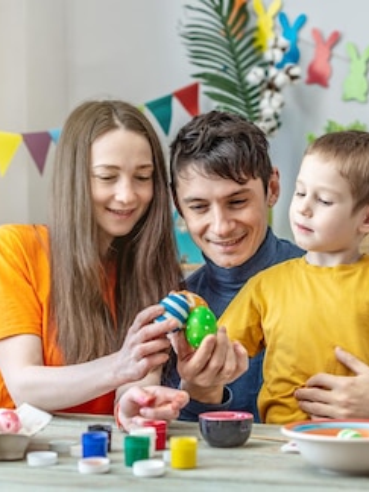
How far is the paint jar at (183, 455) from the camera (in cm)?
134.2
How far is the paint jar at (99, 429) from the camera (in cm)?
155.5
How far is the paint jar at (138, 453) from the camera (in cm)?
136.3
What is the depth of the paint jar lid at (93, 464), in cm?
133.2
